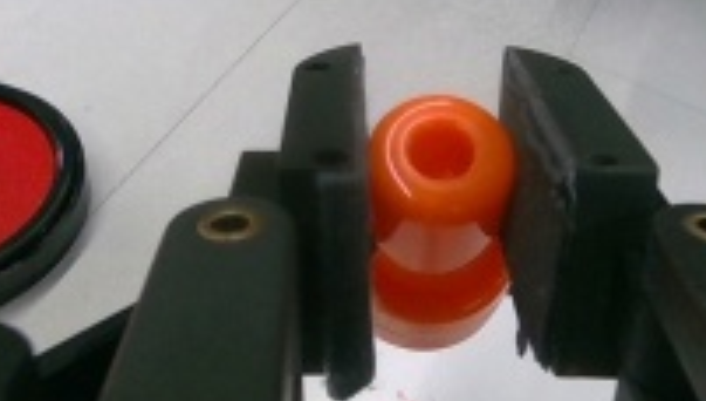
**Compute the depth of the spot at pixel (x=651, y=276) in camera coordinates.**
Roughly 7.8 cm

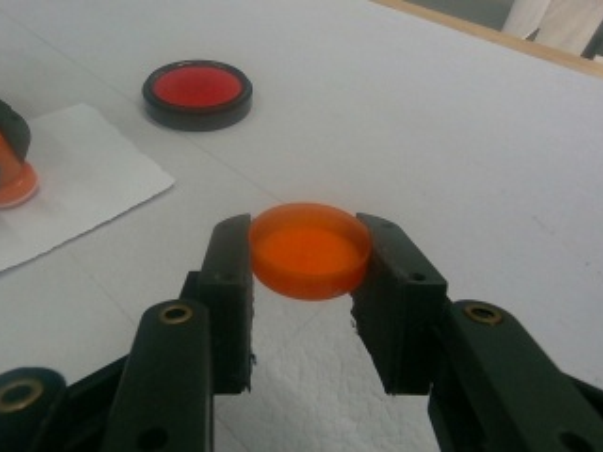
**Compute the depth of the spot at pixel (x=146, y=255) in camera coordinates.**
Roughly 17.3 cm

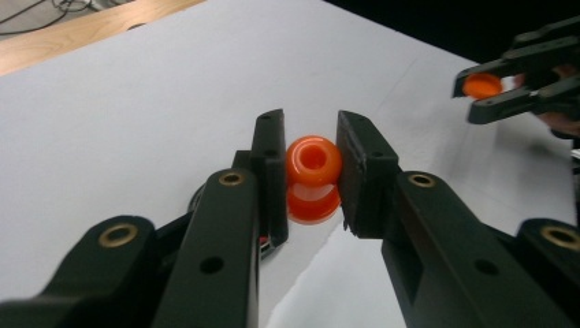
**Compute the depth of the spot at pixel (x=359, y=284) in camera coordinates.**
Roughly 19.6 cm

